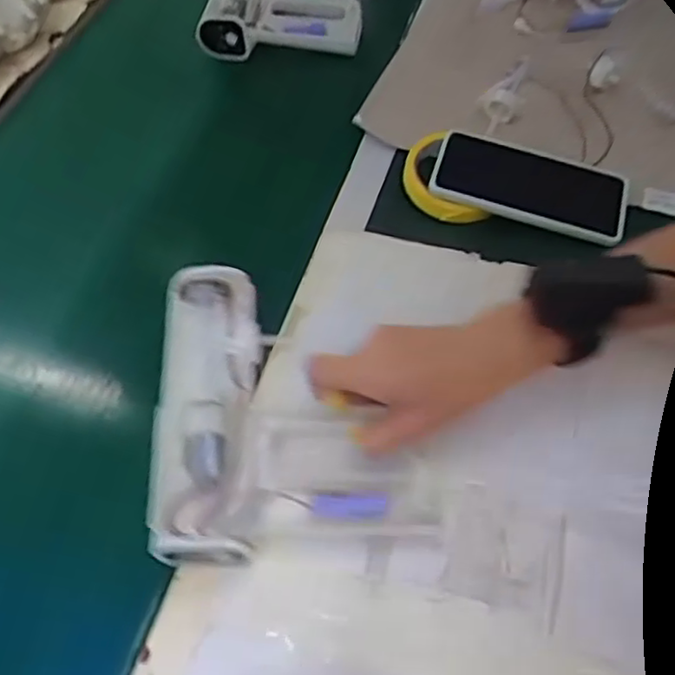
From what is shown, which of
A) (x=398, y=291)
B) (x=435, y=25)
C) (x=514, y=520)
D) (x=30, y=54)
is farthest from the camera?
(x=30, y=54)

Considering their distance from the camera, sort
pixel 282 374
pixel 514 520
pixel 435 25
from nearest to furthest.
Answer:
pixel 514 520
pixel 282 374
pixel 435 25

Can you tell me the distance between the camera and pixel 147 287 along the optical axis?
82.67 inches

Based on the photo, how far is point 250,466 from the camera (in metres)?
0.461

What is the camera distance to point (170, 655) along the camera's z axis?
0.424m

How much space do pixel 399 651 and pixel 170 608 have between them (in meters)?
0.147

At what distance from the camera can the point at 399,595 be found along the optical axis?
0.438 meters

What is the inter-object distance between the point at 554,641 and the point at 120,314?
190.6 cm

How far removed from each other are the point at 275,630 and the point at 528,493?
0.186 m

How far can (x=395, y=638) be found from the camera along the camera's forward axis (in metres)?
0.424

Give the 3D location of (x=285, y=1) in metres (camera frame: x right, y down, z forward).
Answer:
(-0.062, -0.401, 0.825)

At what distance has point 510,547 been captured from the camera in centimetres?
44.8

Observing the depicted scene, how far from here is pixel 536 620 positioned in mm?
424

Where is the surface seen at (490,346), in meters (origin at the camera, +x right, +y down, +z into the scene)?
(0.097, 0.006, 0.437)

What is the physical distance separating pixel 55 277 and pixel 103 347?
0.925 feet

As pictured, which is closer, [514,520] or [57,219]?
[514,520]

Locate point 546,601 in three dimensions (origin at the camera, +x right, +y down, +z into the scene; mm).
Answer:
(129, 164, 430)

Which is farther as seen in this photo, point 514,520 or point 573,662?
point 514,520

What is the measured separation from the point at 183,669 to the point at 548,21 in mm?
714

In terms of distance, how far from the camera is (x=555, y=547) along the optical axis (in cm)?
44.5

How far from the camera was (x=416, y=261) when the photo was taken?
58.9cm

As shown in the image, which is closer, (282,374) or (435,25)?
(282,374)
